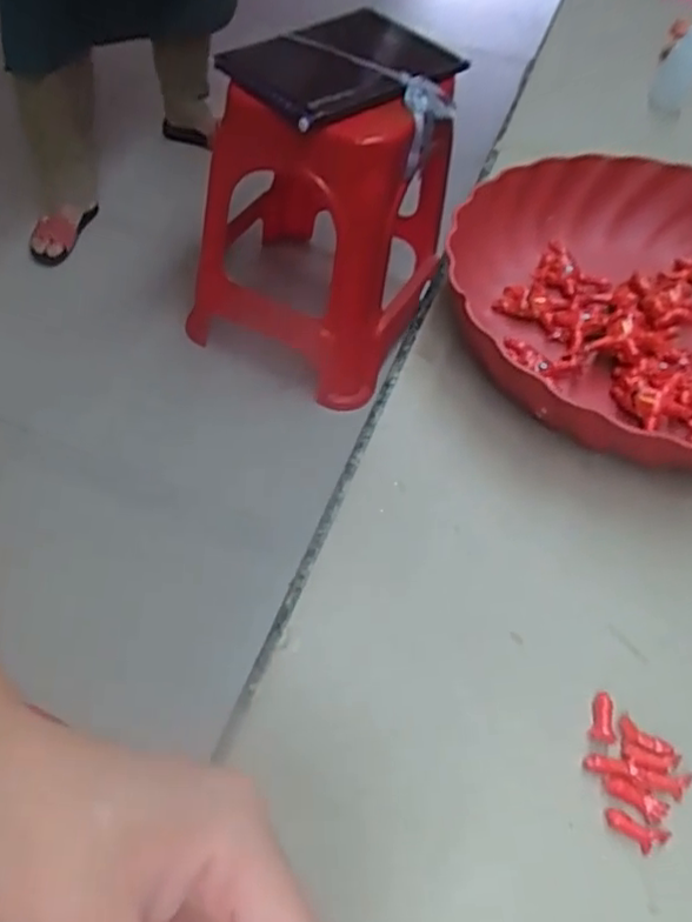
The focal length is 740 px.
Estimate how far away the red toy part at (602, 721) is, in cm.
30.6
